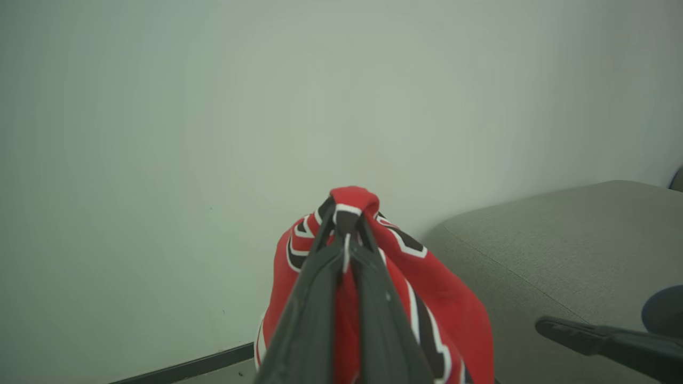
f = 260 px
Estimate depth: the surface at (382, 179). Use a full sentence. By my estimate, the surface at (382, 179) is 62.3 centimetres from the camera.
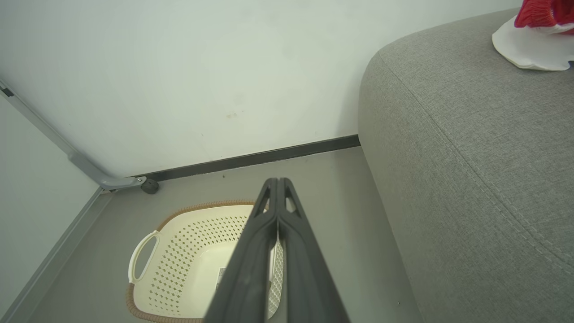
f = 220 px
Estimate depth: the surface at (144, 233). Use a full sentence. By my estimate, the surface at (144, 233) is 71.4 centimetres from the camera.
